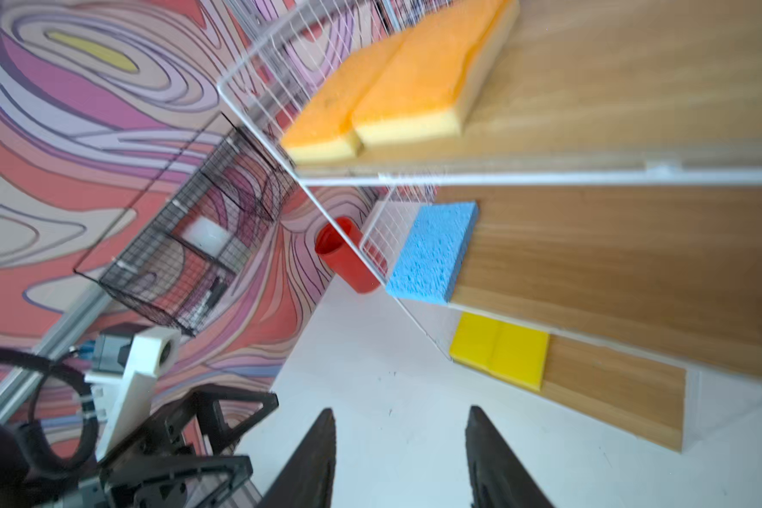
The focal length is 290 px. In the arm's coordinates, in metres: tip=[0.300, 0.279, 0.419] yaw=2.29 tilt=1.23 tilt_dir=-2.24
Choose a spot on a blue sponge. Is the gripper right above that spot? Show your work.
Blue sponge: pixel (422, 280)
Spot straight below the gripper: (540, 496)
Error right in the image ≈ -0.038 m
Error up in the image ≈ 0.160 m
Image right, in the arm's axes = (cos(yaw), sin(yaw)) = (cos(2.29), sin(2.29)) = (-0.659, 0.752)
Image up, in the arm's axes = (-sin(yaw), cos(yaw)) = (-0.752, -0.659)
Move = error right · image right + error up · image up = -0.038 · (-0.659, 0.752) + 0.160 · (-0.752, -0.659) = (-0.095, -0.134) m
Target = tip + move = (0.300, 0.279) + (-0.095, -0.134) = (0.205, 0.145) m
Length of the move = √((-0.095)² + (-0.134)²) = 0.164 m
Lined up (within 0.02 m)? 0.164 ≥ 0.02, so no
